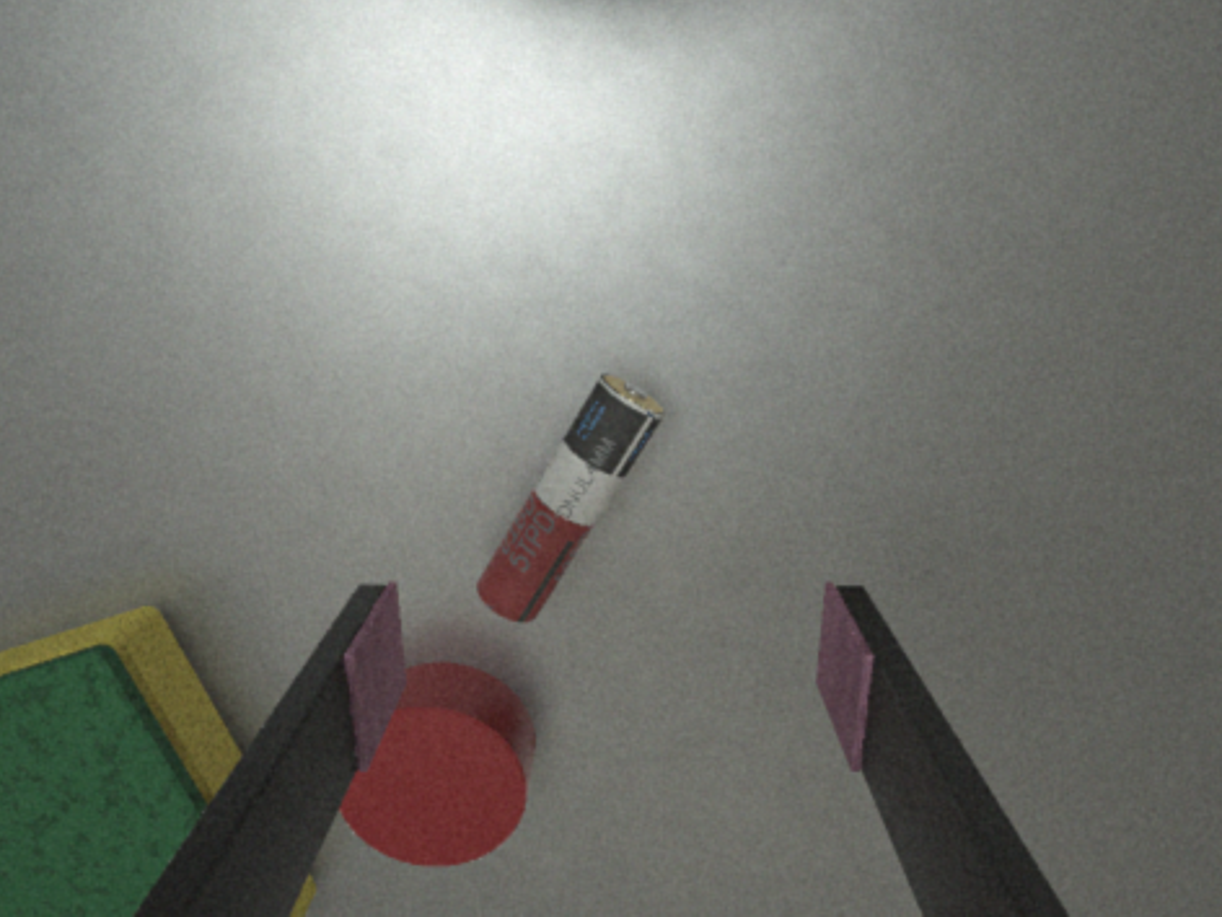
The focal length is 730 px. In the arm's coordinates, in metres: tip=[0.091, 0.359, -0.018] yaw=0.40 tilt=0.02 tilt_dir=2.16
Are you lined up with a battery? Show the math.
Battery: at (568, 498)
Where the gripper would land: (615, 490)
Gap right in the picture: about -0.011 m
Gap up in the picture: about -0.001 m
Picture right, in the arm's axes = (cos(yaw), sin(yaw)) = (cos(0.40), sin(0.40)) = (0.921, 0.389)
Picture up, in the arm's axes = (-sin(yaw), cos(yaw)) = (-0.389, 0.921)
Move = gap right * picture right + gap up * picture up = -0.011 * (0.921, 0.389) + (-0.001) * (-0.389, 0.921) = (-0.010, -0.005) m
Goal = tip + move = (0.091, 0.359) + (-0.010, -0.005) = (0.081, 0.354) m
Distance to move = sqrt((-0.010)^2 + (-0.005)^2) = 0.011 m
Lined up (within 0.02 m)? 0.011 < 0.02, so yes
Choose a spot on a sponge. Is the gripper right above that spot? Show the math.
Sponge: at (86, 768)
Where the gripper would land: (615, 490)
Gap right in the picture: about -0.136 m
Gap up in the picture: about -0.072 m
Picture right, in the arm's axes = (cos(yaw), sin(yaw)) = (cos(0.40), sin(0.40)) = (0.921, 0.389)
Picture up, in the arm's axes = (-sin(yaw), cos(yaw)) = (-0.389, 0.921)
Move = gap right * picture right + gap up * picture up = -0.136 * (0.921, 0.389) + (-0.072) * (-0.389, 0.921) = (-0.097, -0.119) m
Goal = tip + move = (0.091, 0.359) + (-0.097, -0.119) = (-0.006, 0.240) m
Distance to move = sqrt((-0.097)^2 + (-0.119)^2) = 0.154 m
Lined up (within 0.02 m)? 0.154 >= 0.02, so no
